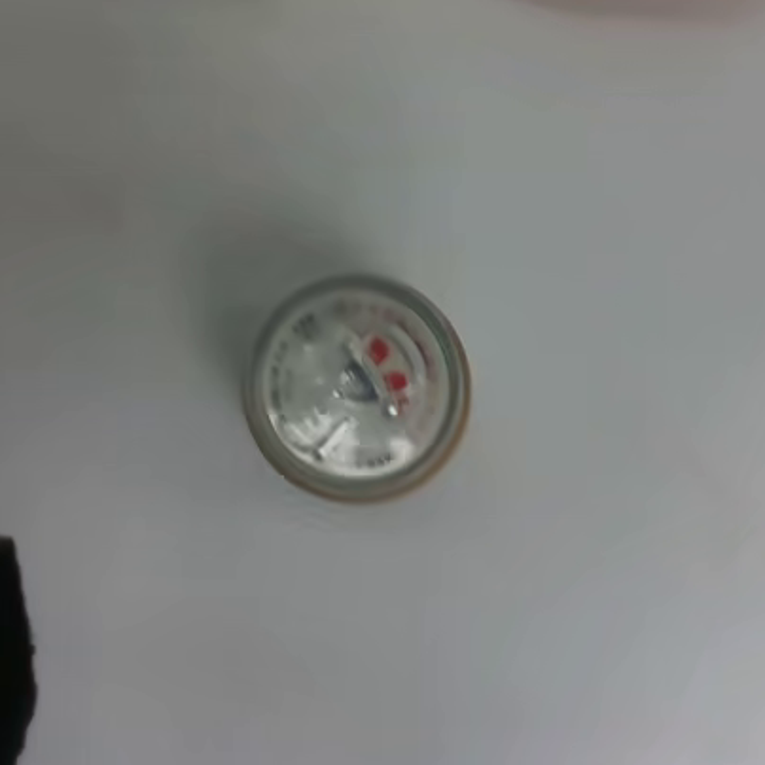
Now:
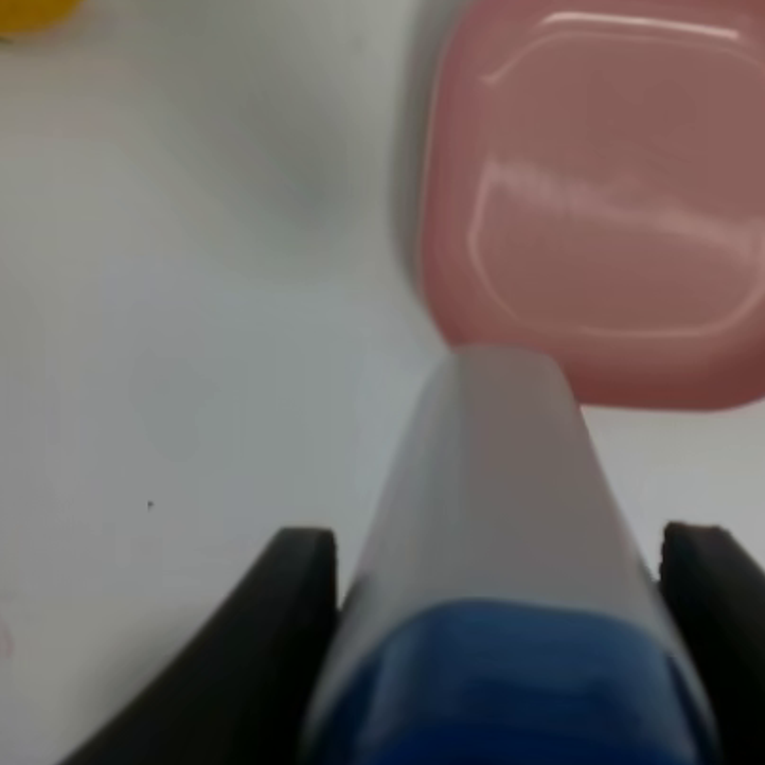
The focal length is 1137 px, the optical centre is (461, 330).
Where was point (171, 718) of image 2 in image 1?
on the gripper
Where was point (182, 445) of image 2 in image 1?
[283, 43]
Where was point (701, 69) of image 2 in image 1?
out of view
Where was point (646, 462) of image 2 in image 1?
[685, 64]
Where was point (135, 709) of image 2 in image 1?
on the gripper
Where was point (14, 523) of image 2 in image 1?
[138, 105]
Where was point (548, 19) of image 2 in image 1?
out of view
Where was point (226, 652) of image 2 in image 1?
on the gripper
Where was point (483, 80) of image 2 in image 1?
out of view
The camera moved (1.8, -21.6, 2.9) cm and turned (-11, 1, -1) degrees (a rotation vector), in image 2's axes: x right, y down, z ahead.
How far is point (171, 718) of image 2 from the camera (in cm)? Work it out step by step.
Same point in image 1: it moves with the camera, so can't triangulate
Estimated depth ~ 8.3 cm
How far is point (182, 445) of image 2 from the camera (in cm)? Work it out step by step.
Same point in image 1: (283, 43)
Lens distortion: small
Corrected for the turn = (283, 43) rotated by (11, -1, 1) degrees = (256, -209)
Disparity in y = -209 - 445 = -654 px
Pixels from centre = -209 - 330 = -539 px
Depth = (focal length * move down - pixels from centre * move ahead) / disparity = (1137 * (-21.6) - (-539) * 2.9) / (-654) = (-24559.2 - (-1563.1)) / (-654) = -22996.1 / (-654) = 35.2 cm
